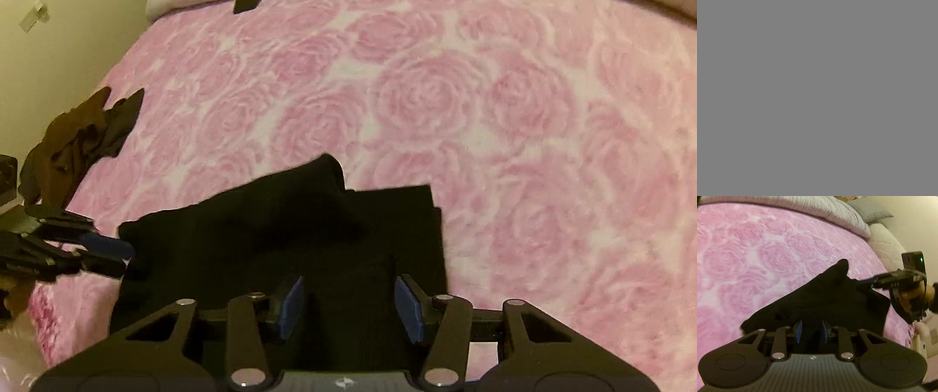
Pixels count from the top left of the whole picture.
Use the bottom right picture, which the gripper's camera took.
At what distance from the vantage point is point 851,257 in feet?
1.835

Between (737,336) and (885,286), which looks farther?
(885,286)

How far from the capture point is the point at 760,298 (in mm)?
215

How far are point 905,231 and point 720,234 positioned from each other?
1.524 meters

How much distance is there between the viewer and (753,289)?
21.5 cm

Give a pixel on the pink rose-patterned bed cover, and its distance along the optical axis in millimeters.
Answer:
[752, 256], 252 millimeters

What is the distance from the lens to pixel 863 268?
57.9 centimetres

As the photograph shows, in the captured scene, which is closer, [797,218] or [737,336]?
[737,336]

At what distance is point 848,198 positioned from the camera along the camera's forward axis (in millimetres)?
1310

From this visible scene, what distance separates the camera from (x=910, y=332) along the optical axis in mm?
601

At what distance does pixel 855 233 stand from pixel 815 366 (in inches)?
42.17

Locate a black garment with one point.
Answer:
(815, 301)

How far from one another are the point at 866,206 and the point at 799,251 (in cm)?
112.2

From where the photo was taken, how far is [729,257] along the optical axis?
213 millimetres

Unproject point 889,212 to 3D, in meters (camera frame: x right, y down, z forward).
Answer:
(0.770, -0.853, 0.851)

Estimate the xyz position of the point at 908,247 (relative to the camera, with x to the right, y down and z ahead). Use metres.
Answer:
(0.981, -0.498, 0.916)

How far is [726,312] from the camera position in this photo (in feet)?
0.529

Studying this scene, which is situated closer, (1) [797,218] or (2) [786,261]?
(2) [786,261]

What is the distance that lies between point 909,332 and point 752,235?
38.96 inches
